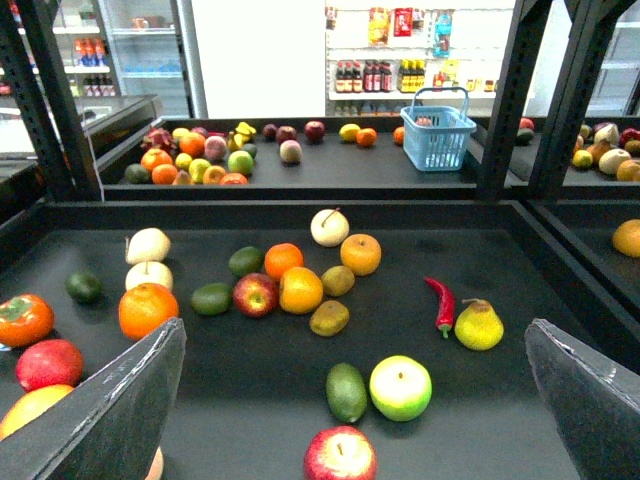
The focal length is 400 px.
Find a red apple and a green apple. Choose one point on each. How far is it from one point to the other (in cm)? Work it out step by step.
Red apple: pixel (341, 454), depth ~ 44.0 cm
Green apple: pixel (398, 382), depth ~ 53.2 cm
Gap across the image ~ 9.5 cm
Depth gap = 53.2 - 44.0 = 9.2 cm
Total distance = sqrt(gap across the image**2 + depth gap**2) = sqrt(9.5**2 + 9.2**2) = 13.2 cm
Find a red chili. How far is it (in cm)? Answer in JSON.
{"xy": [447, 302], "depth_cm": 73.5}
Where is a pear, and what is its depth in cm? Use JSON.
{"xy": [150, 245], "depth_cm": 84.1}
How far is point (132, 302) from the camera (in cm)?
64.3
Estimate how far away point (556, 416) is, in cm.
8.7
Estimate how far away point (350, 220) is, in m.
1.009
